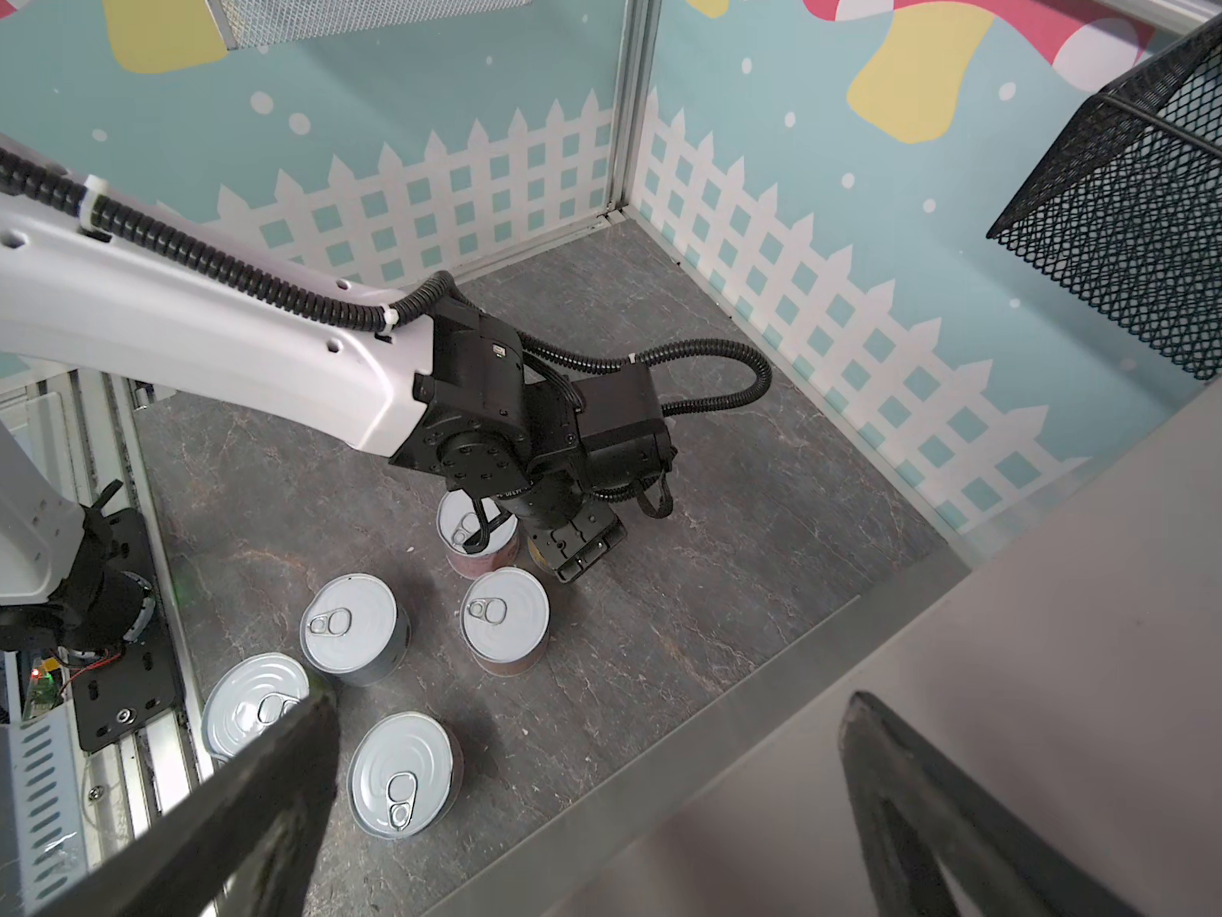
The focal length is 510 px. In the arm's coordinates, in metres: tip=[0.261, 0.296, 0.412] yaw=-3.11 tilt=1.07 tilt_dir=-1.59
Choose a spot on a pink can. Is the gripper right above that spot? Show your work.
Pink can: pixel (455, 510)
Going straight down, the gripper lands at: (533, 796)
Error right in the picture ≈ -0.085 m
Error up in the picture ≈ 0.209 m
Picture right, in the arm's axes = (cos(yaw), sin(yaw)) = (cos(-3.11), sin(-3.11)) = (-1.000, -0.032)
Picture up, in the arm's axes = (-sin(yaw), cos(yaw)) = (0.032, -1.000)
Move = error right × picture right + error up × picture up = -0.085 × (-1.000, -0.032) + 0.209 × (0.032, -1.000) = (0.092, -0.206) m
Target = tip + move = (0.261, 0.296) + (0.092, -0.206) = (0.353, 0.090) m
Distance to move = √(0.092² + (-0.206)²) = 0.226 m
Lined up (within 0.02 m)? 0.226 ≥ 0.02, so no
